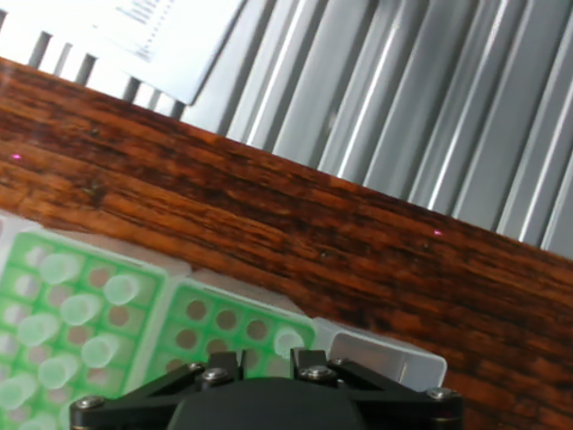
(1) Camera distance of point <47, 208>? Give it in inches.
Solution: ~16.6 inches
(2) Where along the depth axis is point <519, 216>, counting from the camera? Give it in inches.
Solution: ~17.7 inches
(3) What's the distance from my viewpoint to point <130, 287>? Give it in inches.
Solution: ~11.1 inches
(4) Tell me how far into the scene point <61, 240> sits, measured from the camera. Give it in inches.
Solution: ~11.6 inches
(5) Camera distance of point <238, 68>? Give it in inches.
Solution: ~17.2 inches
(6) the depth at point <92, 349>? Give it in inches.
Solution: ~11.0 inches
